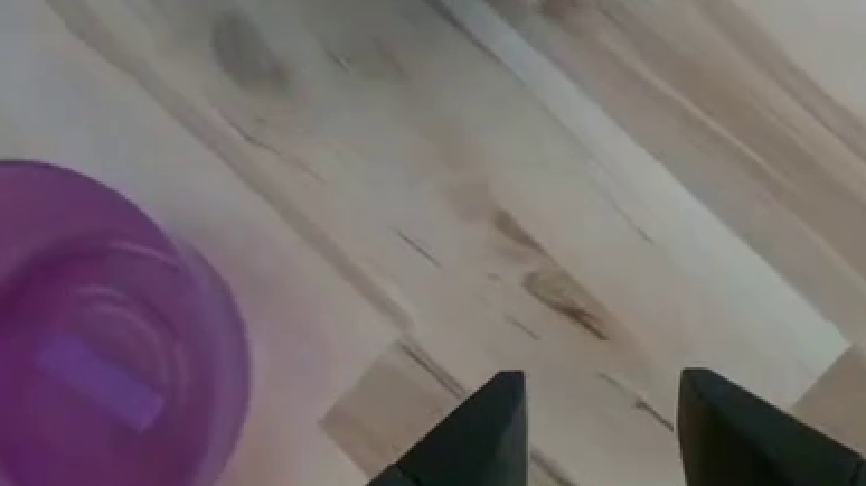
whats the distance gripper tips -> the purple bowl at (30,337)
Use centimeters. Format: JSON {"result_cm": 21.1}
